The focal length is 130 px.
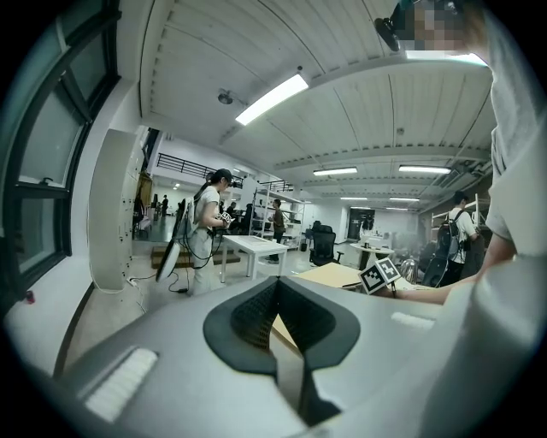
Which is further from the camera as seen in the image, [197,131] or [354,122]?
[197,131]

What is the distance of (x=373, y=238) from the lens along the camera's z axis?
221.2 centimetres

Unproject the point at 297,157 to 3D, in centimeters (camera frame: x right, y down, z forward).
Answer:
(59.3, -157.4, 331.3)

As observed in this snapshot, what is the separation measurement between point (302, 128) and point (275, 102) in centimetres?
105.7

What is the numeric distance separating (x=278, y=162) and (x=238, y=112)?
2.053 m

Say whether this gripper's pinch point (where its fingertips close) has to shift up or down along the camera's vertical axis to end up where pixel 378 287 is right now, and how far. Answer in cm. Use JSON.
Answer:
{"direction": "down", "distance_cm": 12.4}

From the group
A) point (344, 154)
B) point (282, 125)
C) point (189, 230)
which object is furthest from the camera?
point (344, 154)

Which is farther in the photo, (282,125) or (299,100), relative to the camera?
(282,125)

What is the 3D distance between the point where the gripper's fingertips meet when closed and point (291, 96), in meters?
1.727

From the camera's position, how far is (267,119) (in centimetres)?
200.1

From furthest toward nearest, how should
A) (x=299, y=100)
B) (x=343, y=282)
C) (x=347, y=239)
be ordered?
(x=347, y=239) → (x=299, y=100) → (x=343, y=282)

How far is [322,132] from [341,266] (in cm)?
232.7

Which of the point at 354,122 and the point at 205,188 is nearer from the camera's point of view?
the point at 205,188

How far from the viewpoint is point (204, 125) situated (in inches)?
85.91

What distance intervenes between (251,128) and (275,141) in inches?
24.71

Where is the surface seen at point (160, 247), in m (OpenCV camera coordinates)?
(-2.287, 0.643, 2.016)

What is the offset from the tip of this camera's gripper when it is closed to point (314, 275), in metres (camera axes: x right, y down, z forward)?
(0.272, 0.374, 0.726)

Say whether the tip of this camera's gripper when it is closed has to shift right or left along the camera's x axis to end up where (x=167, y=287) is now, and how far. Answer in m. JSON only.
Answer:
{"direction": "left", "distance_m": 1.425}

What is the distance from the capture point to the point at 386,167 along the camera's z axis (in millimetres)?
2665

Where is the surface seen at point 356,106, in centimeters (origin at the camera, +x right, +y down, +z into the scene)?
(117.7, -157.5, 133.2)

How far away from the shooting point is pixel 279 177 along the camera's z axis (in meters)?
4.331

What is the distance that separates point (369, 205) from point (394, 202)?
1041mm

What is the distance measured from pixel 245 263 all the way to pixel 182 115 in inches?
133.70

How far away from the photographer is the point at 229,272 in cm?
219.0

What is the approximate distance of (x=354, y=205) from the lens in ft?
15.463

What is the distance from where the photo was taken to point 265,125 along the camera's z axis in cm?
217.4

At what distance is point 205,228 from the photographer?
1144 mm
